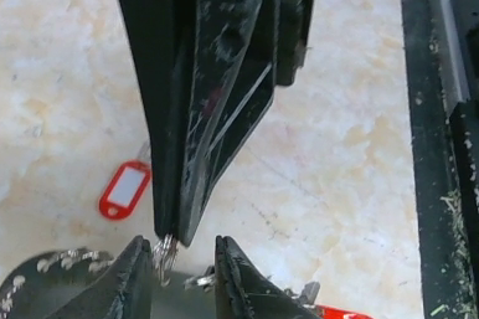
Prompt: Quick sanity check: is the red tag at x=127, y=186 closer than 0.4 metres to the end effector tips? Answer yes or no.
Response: yes

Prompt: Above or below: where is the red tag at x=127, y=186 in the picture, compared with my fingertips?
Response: above

